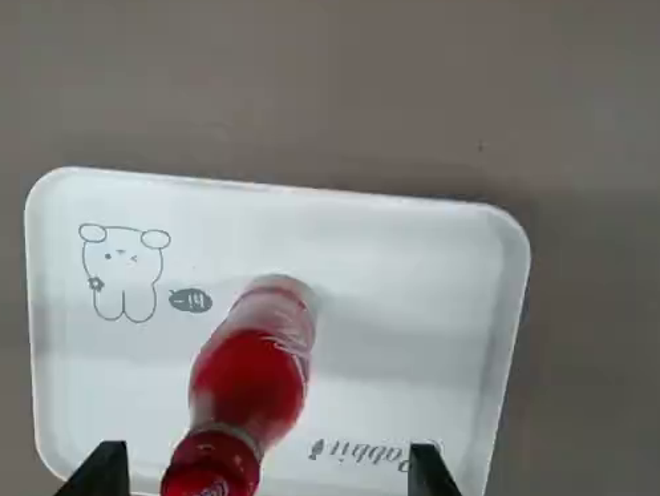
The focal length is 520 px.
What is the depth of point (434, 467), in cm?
12.3
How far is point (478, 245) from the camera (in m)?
0.31
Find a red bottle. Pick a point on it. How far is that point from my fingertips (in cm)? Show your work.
Where the fingertips would meet: at (271, 454), depth ≈ 15.6 cm
Red bottle: at (250, 369), depth ≈ 20.2 cm
Ahead = object depth - fingertip depth = 20.2 - 15.6 = 4.6 cm
Right of the fingertips ≈ -1.1 cm
Down from the fingertips ≈ -1.8 cm
Total distance = √(ahead² + right² + down²) = √(4.6² + (-1.1)² + (-1.8)²) = 5.1 cm
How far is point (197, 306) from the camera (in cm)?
33.3
